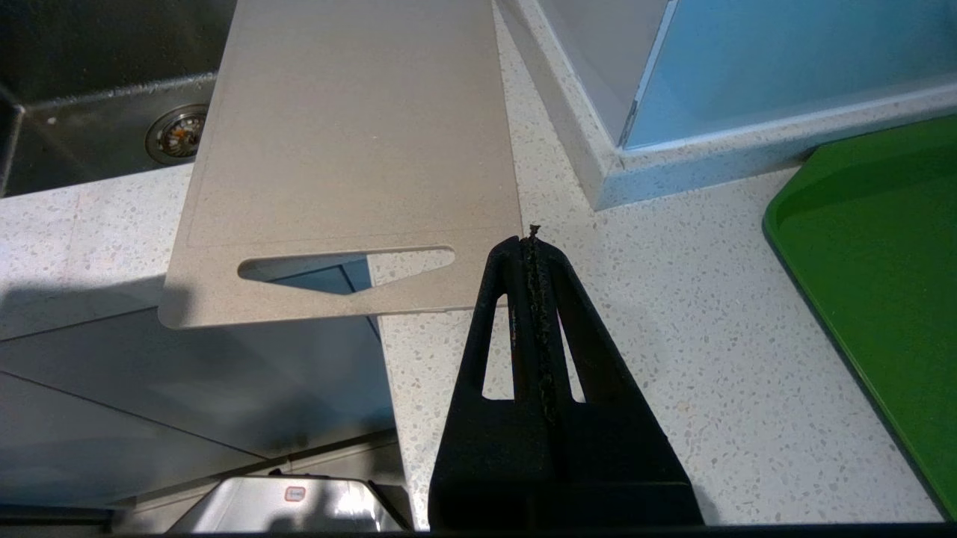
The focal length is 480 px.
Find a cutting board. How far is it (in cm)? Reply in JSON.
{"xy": [352, 127], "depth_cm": 40.3}
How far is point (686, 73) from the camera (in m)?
0.282
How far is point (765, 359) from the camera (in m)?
0.306
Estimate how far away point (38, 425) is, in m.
0.531
